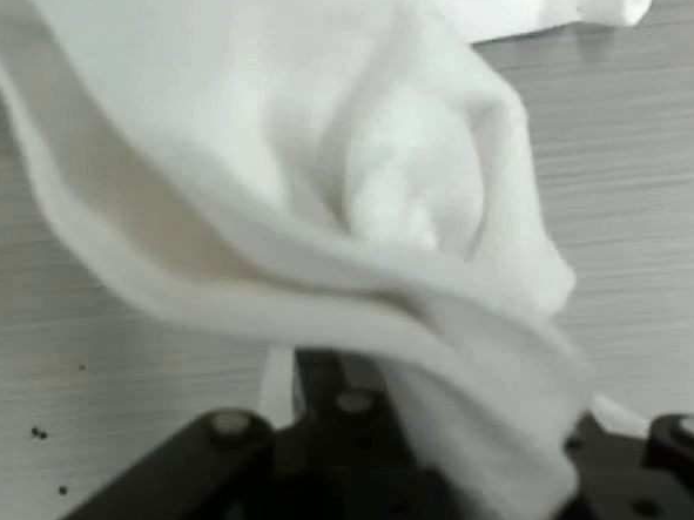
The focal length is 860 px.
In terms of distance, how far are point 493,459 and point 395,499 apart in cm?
2.1

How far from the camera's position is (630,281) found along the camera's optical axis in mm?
317

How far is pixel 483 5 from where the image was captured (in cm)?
25.6

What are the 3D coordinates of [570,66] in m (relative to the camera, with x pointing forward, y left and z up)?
(0.277, -0.068, 0.060)

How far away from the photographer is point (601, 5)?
0.842 ft

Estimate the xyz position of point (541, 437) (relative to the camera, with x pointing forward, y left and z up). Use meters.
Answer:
(0.118, -0.026, -0.024)

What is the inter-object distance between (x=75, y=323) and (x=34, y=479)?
0.246ft

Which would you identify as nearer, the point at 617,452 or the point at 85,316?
the point at 617,452

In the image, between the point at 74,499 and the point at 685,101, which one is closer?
the point at 685,101

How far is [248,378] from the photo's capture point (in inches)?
12.47

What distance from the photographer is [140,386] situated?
0.312 m

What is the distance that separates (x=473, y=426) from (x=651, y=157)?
20.4 centimetres

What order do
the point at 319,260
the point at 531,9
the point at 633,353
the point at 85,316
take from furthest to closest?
the point at 633,353 → the point at 85,316 → the point at 531,9 → the point at 319,260

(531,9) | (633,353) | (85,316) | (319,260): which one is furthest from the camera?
(633,353)

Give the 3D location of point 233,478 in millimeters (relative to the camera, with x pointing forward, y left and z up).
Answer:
(110, 15, -28)

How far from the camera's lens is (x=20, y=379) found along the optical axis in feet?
0.995

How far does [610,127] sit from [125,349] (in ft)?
0.590

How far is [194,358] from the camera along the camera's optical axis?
1.016 ft

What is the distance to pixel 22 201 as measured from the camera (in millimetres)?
272

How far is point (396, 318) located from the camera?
11.9 cm

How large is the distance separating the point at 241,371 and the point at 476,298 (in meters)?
0.207

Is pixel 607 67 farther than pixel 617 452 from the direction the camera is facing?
Yes
